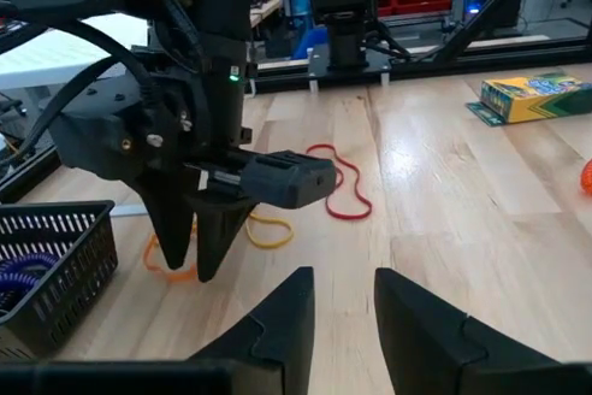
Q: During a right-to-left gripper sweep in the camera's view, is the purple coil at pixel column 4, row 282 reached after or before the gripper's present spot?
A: after
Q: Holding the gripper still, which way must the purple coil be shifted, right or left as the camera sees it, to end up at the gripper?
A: right
